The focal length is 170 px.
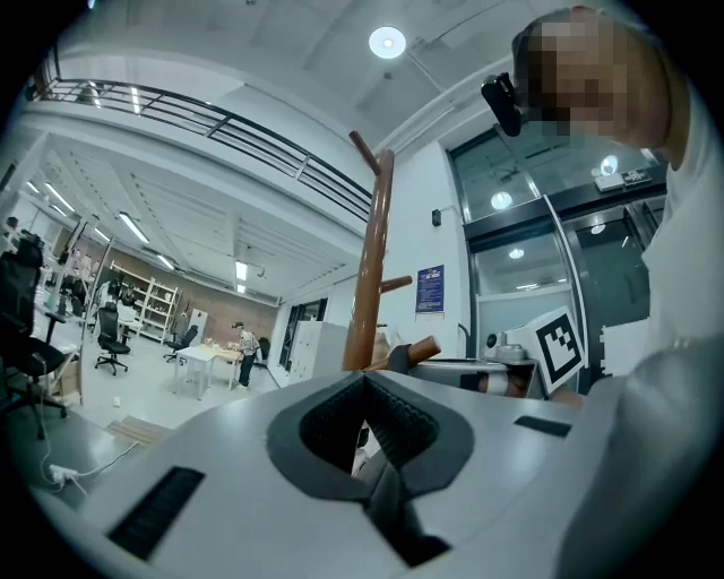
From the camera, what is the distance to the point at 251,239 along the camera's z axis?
2.53 metres

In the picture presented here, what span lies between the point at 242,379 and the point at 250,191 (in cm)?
421.6

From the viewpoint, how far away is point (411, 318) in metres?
1.67

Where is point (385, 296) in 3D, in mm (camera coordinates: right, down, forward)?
(283, 109, 2073)

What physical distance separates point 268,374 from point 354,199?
593.6cm

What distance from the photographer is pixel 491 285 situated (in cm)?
150.1

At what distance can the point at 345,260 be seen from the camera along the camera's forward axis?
7.396 ft

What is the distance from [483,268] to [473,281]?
0.703ft

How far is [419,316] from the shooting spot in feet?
5.26

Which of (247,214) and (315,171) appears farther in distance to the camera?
(315,171)

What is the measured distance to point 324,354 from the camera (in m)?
2.14

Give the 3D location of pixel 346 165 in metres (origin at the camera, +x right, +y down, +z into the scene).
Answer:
(-0.271, -2.171, 2.649)

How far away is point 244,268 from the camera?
2830 mm

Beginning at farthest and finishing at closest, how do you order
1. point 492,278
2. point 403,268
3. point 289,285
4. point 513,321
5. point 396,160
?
point 289,285
point 396,160
point 403,268
point 492,278
point 513,321

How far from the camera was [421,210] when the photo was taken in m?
2.04

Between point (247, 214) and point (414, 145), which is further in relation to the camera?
point (414, 145)

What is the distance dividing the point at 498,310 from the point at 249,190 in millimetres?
2683

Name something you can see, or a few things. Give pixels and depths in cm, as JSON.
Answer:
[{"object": "pole", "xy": [368, 273], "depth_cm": 21.7}]
